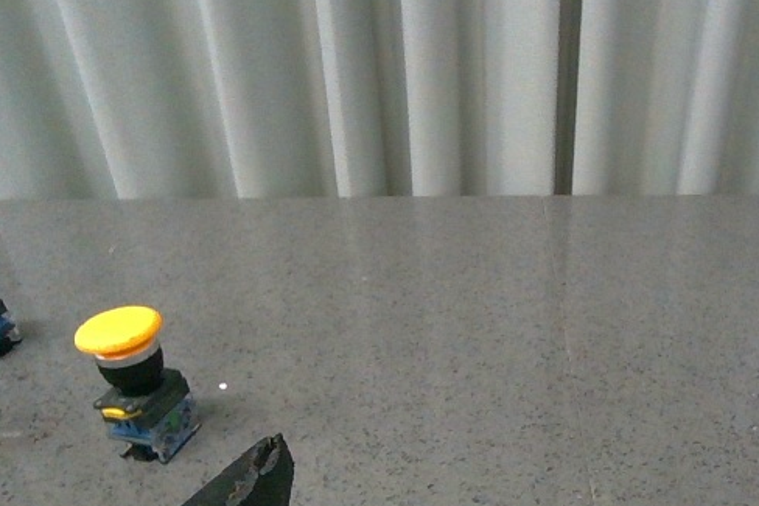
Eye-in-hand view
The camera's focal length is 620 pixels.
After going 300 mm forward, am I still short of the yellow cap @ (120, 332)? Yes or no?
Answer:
no
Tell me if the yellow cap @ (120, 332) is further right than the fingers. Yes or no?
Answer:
no
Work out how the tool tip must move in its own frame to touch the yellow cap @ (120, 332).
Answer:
left 177 mm, then down 86 mm, then forward 174 mm
